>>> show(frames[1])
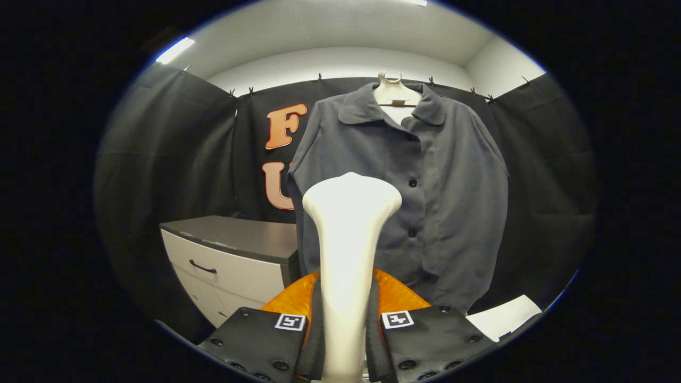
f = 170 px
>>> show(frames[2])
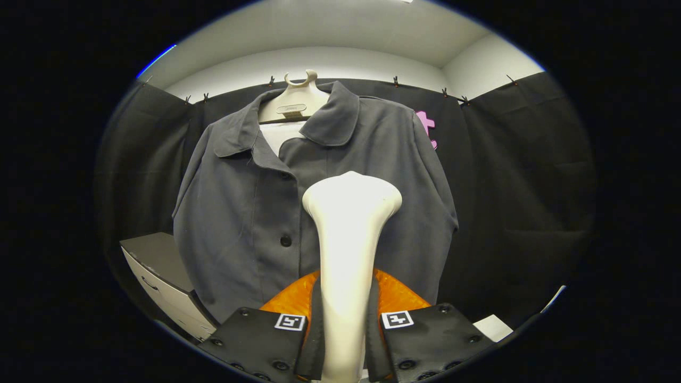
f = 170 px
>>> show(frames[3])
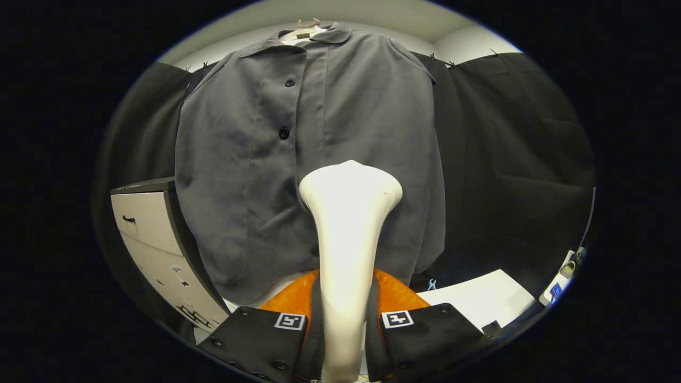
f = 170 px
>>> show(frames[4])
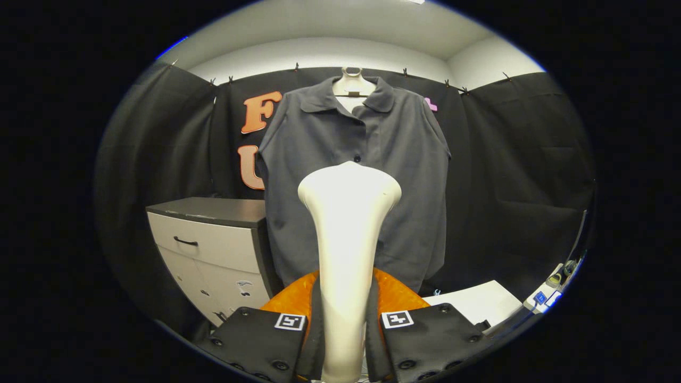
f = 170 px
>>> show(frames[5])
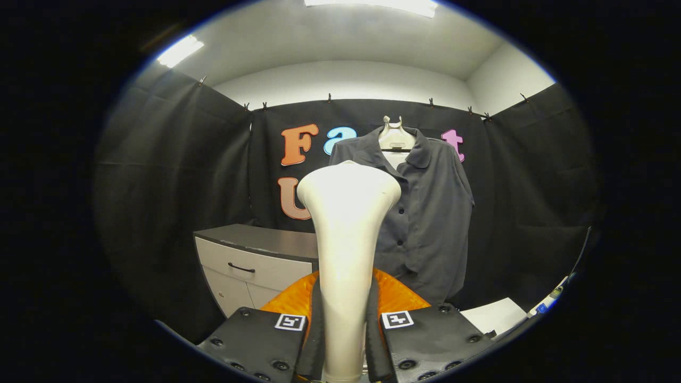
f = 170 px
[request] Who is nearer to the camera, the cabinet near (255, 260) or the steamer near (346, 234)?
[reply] the steamer
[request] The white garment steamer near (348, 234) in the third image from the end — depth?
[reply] approx. 12.8 cm
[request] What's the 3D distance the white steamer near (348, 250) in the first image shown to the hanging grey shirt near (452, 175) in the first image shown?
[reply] approx. 28.2 cm
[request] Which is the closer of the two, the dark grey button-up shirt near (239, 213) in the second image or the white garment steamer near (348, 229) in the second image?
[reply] the white garment steamer
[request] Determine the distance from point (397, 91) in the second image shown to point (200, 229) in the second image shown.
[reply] approx. 122.7 cm
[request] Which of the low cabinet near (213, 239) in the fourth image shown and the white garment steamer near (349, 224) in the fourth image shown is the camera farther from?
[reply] the low cabinet
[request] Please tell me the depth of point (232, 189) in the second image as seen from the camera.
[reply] approx. 22.2 cm
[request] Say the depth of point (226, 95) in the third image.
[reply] approx. 19.9 cm
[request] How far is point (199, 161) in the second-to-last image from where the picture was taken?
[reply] approx. 87.9 cm
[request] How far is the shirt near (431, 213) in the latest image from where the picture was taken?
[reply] approx. 45.6 cm
